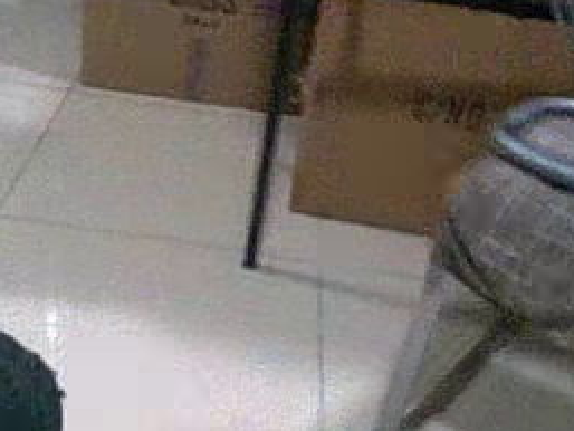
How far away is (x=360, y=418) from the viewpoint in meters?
1.186

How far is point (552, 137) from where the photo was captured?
102.2cm

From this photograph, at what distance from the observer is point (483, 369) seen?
1312mm

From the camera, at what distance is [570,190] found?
0.908m

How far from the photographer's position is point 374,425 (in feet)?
3.874

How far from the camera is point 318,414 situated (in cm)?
118.4

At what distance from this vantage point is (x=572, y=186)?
91.0cm
